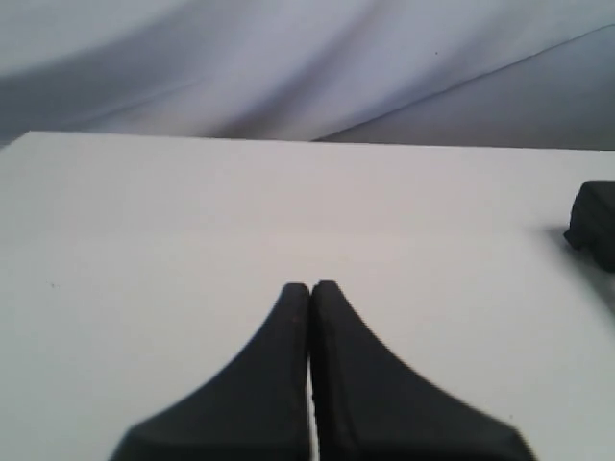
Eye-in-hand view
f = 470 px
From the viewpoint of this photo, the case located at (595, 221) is 43.4 centimetres away.
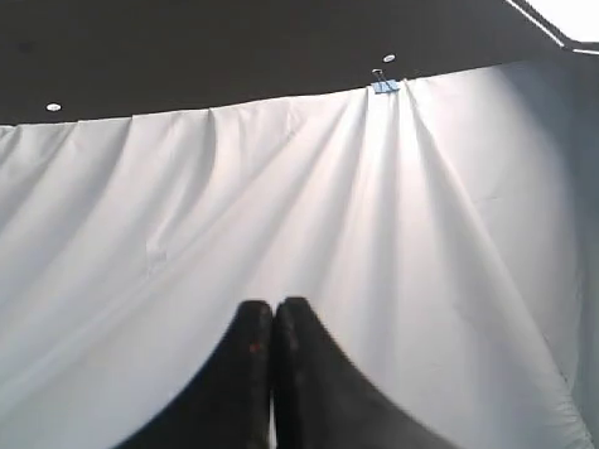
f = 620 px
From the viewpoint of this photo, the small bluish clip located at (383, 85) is 124.2 centimetres away.
